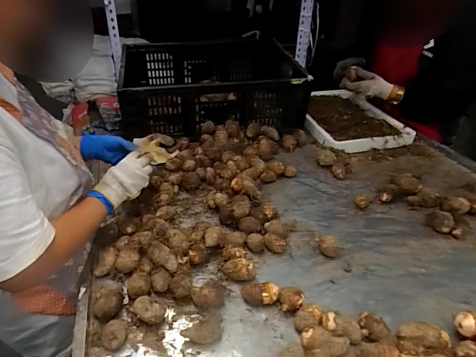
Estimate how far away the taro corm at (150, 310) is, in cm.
55.8
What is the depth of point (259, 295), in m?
0.57
